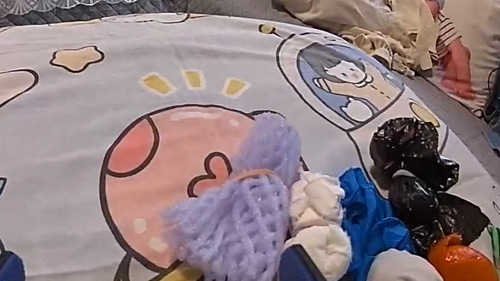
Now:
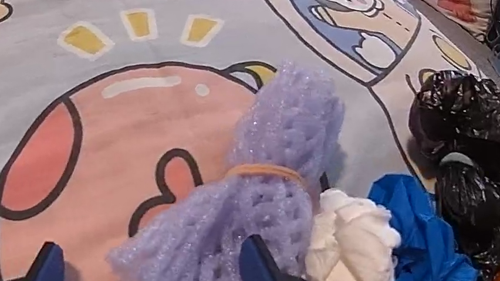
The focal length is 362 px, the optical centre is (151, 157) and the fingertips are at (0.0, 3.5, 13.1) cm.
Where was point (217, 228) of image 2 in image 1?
[229, 203]
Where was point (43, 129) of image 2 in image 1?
[134, 132]
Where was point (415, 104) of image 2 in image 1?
[373, 138]
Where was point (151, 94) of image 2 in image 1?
[201, 121]
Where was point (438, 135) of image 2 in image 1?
[388, 157]
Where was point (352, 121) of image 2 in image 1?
[328, 149]
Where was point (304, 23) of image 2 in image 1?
[307, 89]
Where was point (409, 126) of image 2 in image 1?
[370, 154]
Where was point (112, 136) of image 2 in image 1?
[177, 140]
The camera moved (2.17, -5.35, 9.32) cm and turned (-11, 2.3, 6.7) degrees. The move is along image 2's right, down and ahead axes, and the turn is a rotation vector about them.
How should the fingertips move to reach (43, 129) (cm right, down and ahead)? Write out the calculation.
Same point in image 1: (134, 132)
Lens distortion: small
Without the rotation = (134, 132) rotated by (11, -2.3, -6.7) degrees = (112, 63)
Disparity in x = 112 - 43 = 69 px
Pixels from centre = 112 - 151 = -39 px
Depth = (focal length * move right - pixels from centre * move ahead) / disparity = (362 * 2.17 - (-39) * 9.32) / 69 = (785.54 - (-363.48)) / 69 = 1149.02 / 69 = 16.7 cm
Right of the camera = (x - centre x) * depth / focal length = (43 - 151) * 16.7 / 362 = -5.0 cm
Down from the camera = (y - centre y) * depth / focal length = (129 - 157) * 16.7 / 362 = -1.3 cm
Offset = (right, down, depth) - fingertips = (-5.0, -1.3, 16.7) - (0.0, 3.5, 13.1) = (-5.0, -4.8, 3.6) cm
Is that point where the fingertips would close? no
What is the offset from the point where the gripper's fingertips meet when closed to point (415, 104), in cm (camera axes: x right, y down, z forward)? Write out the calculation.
Same point in image 1: (373, 138)
Lens distortion: too large to triangulate
Depth: about 14.9 cm
Right of the camera: about 13.6 cm
Down from the camera: about -2.7 cm
Offset = (right, down, depth) - fingertips = (13.6, -2.7, 14.9) - (0.0, 3.5, 13.1) = (13.6, -6.2, 1.8) cm
Is that point where the fingertips would close? no
